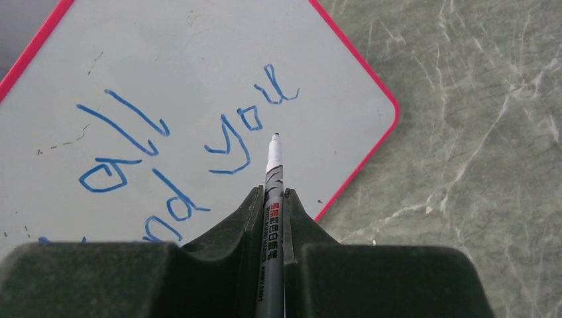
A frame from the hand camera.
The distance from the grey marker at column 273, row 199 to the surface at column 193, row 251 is 6 cm.
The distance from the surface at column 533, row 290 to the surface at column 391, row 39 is 34 cm.
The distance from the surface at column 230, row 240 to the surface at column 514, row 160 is 36 cm.
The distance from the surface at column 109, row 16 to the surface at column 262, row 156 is 17 cm.
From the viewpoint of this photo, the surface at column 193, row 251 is 7 cm away.
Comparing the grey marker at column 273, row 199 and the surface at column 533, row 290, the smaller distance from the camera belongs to the grey marker at column 273, row 199.
